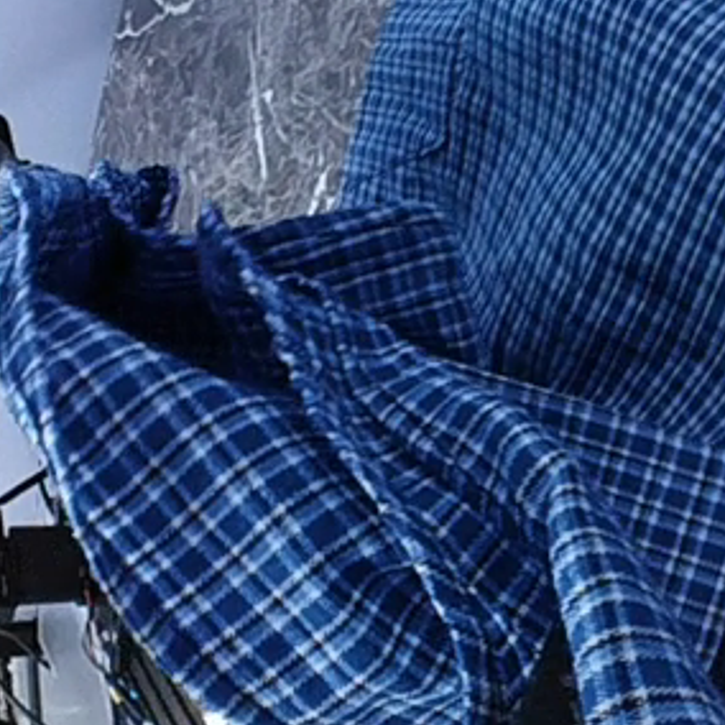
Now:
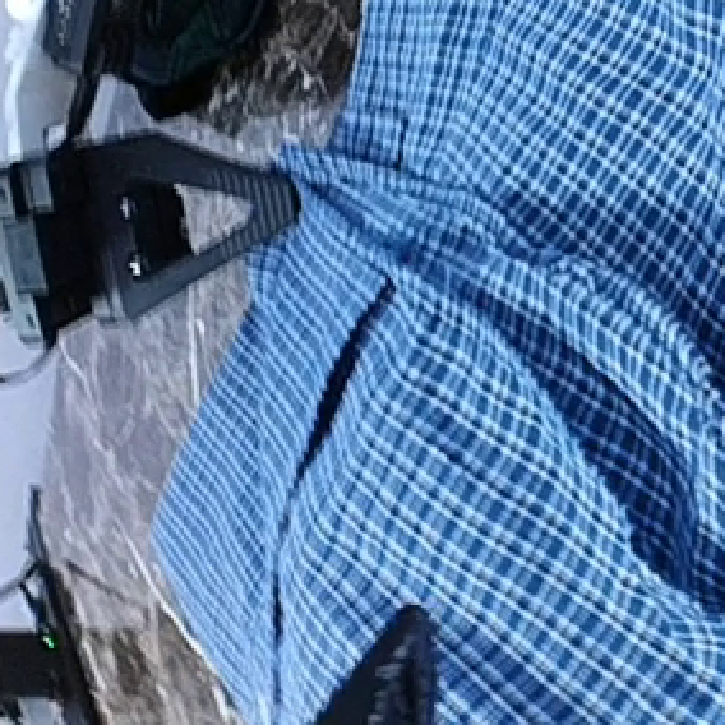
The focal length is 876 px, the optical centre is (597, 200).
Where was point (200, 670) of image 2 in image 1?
hidden
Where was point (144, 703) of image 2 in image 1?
hidden
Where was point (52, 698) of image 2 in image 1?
[81, 601]
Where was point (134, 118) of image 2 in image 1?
out of view
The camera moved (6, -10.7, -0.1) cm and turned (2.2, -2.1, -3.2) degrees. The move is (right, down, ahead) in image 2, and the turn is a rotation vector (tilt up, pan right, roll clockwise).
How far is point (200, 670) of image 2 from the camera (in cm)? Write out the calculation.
In image 1: hidden, so can't triangulate
Depth by eye ≈ 36.4 cm
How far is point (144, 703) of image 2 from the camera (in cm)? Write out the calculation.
In image 1: hidden, so can't triangulate
Depth by eye ≈ 42.5 cm
